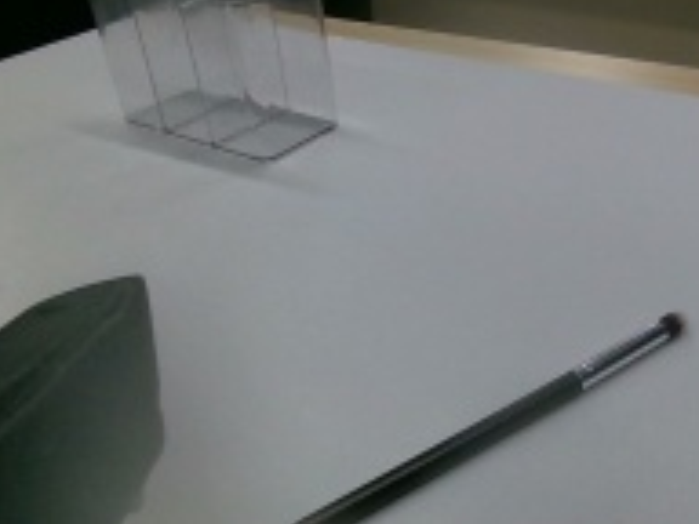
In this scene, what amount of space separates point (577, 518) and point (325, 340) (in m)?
0.116

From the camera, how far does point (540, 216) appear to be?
34.6 cm

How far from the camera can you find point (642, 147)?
1.282 ft

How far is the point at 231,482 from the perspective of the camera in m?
0.242

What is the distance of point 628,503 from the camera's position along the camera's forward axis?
21.0 cm

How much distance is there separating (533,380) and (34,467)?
0.207 m

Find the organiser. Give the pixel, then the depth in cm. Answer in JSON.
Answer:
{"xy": [209, 41], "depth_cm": 40.5}

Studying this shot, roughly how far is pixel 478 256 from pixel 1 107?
1.201ft

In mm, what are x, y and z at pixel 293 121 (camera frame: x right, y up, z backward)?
(-28, 75, -433)

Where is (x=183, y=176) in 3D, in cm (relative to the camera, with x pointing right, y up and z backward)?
(-8.3, 4.4, -42.4)

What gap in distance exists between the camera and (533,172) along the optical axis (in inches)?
14.95

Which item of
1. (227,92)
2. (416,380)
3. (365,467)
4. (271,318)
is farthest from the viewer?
(227,92)

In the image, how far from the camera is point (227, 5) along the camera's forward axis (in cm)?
38.5

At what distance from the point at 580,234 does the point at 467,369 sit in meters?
0.097

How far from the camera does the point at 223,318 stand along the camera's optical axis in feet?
1.027

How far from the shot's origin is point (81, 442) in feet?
0.256

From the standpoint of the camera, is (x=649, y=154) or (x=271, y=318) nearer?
(x=271, y=318)

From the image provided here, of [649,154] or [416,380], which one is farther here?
[649,154]
